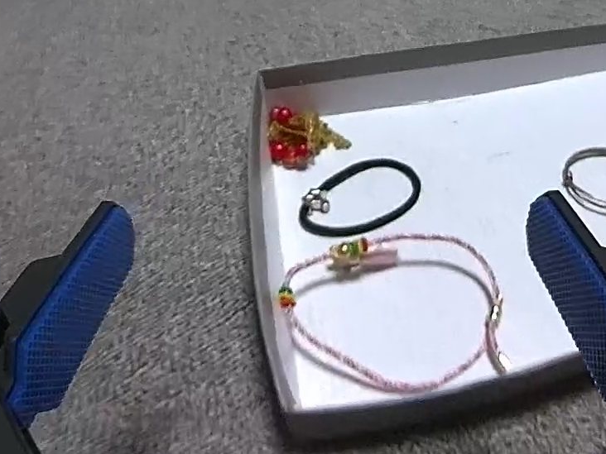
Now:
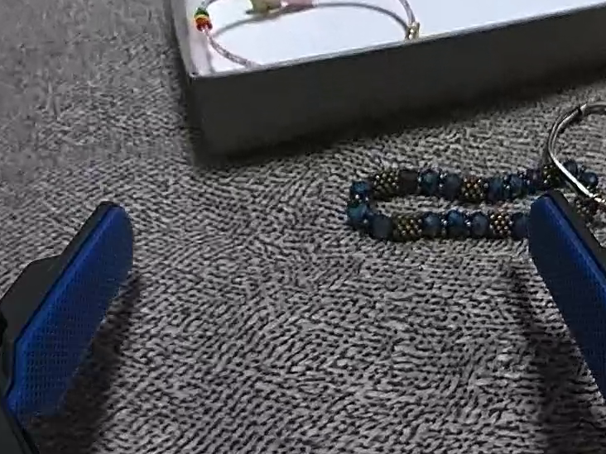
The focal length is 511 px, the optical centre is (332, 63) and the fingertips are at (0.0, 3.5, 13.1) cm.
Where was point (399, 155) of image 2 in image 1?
[473, 448]
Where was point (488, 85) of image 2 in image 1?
[562, 377]
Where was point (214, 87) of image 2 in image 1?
[306, 417]
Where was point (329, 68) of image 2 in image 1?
[419, 402]
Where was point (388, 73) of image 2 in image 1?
[474, 396]
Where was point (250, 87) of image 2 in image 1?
[340, 415]
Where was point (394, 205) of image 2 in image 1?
out of view
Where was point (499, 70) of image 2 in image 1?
[573, 369]
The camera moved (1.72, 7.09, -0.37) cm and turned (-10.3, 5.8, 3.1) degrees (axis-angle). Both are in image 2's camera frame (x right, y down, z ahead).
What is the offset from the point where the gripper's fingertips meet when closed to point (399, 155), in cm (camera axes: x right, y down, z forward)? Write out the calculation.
Match in image 1: (473, 448)
Lens distortion: too large to triangulate
Depth ≈ 15.6 cm
Right of the camera = (x - centre x) · depth / focal length = (399 - 332) · 15.6 / 511 = 2.0 cm
Down from the camera = (y - centre y) · depth / focal length = (155 - 63) · 15.6 / 511 = 2.8 cm
Offset = (right, down, depth) - fingertips = (2.0, 2.8, 15.6) - (0.0, 3.5, 13.1) = (2.0, -0.7, 2.5) cm
Between the fingers? no
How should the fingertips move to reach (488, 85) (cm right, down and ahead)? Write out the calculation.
Match in image 1: (562, 377)
Lens distortion: too large to triangulate
Depth ≈ 16.5 cm
Right of the camera ≈ 5.2 cm
Down from the camera ≈ 0.7 cm
Offset = (right, down, depth) - fingertips = (5.2, 0.7, 16.5) - (0.0, 3.5, 13.1) = (5.2, -2.8, 3.4) cm
Between the fingers? no
